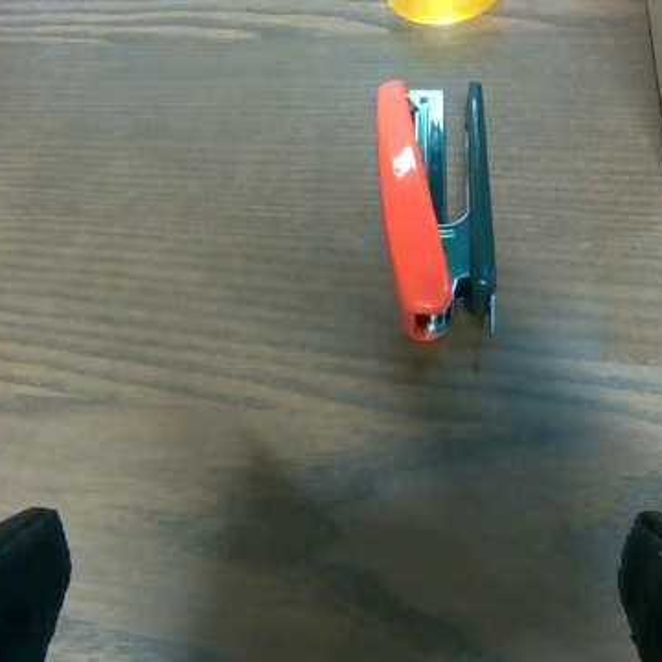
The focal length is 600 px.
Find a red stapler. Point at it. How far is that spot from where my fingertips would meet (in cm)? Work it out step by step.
Where the fingertips would meet: at (332, 543), depth ≈ 9.5 cm
Red stapler: at (438, 247), depth ≈ 18.2 cm
Ahead = object depth - fingertip depth = 18.2 - 9.5 = 8.7 cm
Right of the fingertips ≈ 3.1 cm
Down from the fingertips ≈ -6.0 cm
Straight-line distance = √(ahead² + right² + down²) = √(8.7² + 3.1² + (-6.0)²) = 11.0 cm
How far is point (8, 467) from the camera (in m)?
0.192
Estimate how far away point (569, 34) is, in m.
0.254
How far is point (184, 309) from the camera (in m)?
0.212
